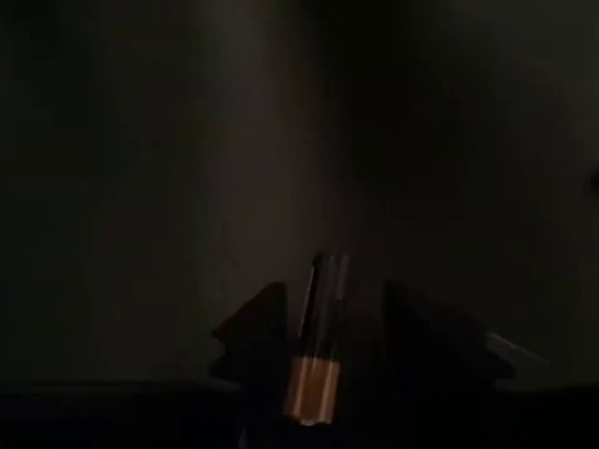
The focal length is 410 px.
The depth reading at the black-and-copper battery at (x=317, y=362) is 4 in.
